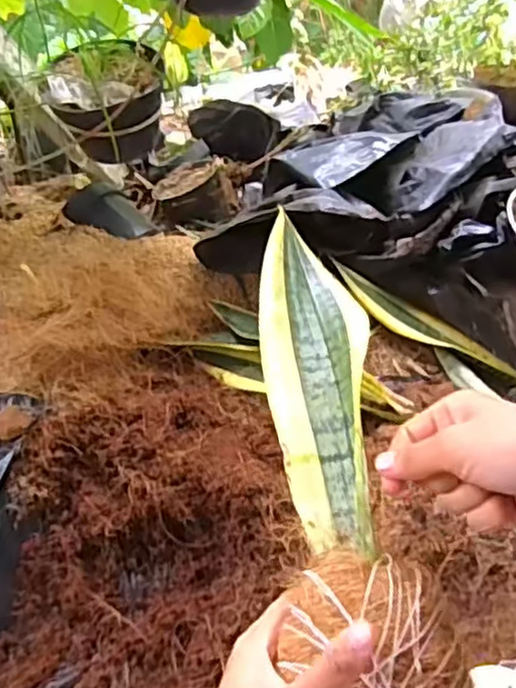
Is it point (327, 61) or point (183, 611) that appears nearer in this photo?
point (183, 611)

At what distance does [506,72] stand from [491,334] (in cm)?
78.8

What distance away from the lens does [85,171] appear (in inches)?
47.88

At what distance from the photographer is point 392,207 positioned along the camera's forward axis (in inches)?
41.09

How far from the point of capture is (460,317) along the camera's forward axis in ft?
3.40

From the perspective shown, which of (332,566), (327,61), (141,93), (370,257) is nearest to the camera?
(332,566)

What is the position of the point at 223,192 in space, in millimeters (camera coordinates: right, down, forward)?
(-61, -278, 1226)

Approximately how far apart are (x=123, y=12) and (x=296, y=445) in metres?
1.11

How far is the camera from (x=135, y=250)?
41.37 inches

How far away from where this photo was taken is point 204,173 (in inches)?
47.67

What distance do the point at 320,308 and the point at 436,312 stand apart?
57.1cm

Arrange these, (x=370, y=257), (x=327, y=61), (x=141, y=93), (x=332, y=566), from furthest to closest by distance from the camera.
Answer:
(x=327, y=61) > (x=370, y=257) > (x=141, y=93) > (x=332, y=566)

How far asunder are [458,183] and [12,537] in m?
0.76

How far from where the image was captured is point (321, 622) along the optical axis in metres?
0.37

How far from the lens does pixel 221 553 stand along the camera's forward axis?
818 millimetres

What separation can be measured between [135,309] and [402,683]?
2.174ft

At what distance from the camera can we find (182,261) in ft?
3.48

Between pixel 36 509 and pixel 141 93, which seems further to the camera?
pixel 141 93

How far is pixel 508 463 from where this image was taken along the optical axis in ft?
1.09

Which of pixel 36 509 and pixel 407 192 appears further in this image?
pixel 407 192

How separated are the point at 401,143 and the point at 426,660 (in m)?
0.86

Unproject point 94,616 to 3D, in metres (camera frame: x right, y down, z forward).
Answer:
(-0.177, 0.292, 0.791)

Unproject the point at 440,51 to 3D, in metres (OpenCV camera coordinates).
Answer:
(0.360, -0.577, 1.290)
